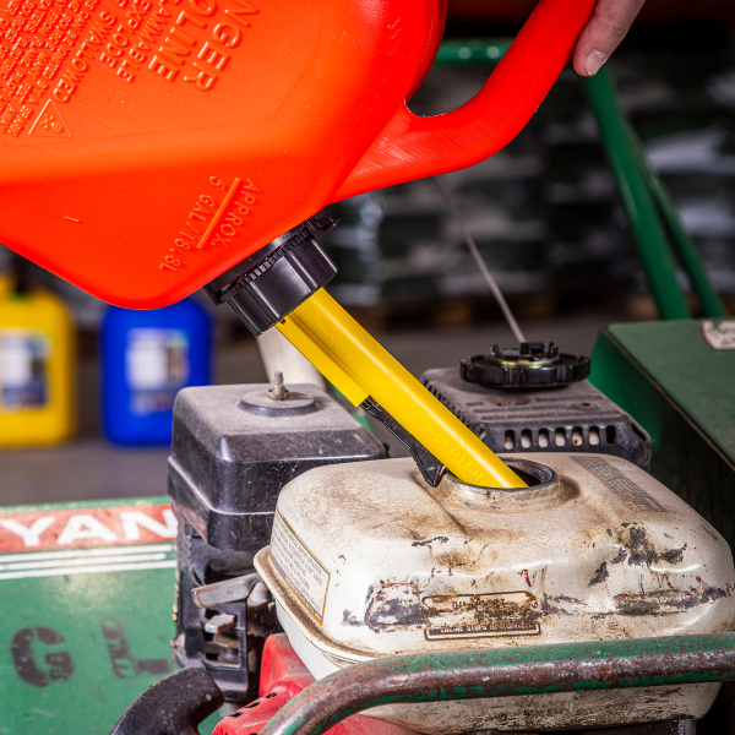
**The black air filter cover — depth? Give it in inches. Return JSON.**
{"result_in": 34.0}

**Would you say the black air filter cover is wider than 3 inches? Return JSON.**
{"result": true}

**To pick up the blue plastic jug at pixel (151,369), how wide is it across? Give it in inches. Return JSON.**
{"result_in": 6.6}

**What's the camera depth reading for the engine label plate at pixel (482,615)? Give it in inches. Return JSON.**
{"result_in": 29.4}

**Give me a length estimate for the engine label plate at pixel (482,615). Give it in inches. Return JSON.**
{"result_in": 2.2}

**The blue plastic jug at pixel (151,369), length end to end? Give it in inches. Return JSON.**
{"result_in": 9.6}

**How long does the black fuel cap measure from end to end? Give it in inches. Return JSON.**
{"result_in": 3.5}

